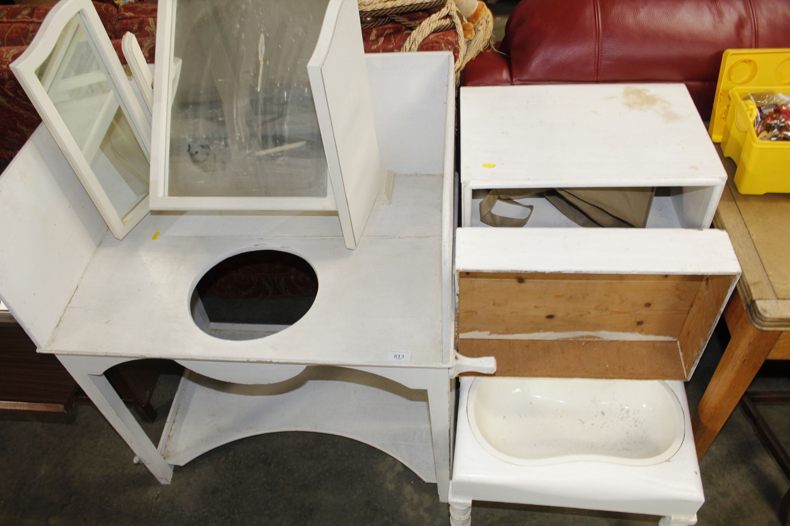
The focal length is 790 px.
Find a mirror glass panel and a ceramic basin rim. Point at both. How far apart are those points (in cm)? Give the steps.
Mirror glass panel: at (95, 117), depth ≈ 158.3 cm
Ceramic basin rim: at (578, 456), depth ≈ 149.8 cm
Offset in the image plane ≈ 116.0 cm
Depth offset = 158.3 − 149.8 = 8.5 cm
Total distance = √(offset in the image plane² + depth offset²) = √(116.0² + 8.5²) = 116.3 cm
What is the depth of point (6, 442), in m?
2.07
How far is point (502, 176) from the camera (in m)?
1.52
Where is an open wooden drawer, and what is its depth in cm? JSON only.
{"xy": [592, 301], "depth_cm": 162.7}
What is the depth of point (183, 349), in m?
1.49
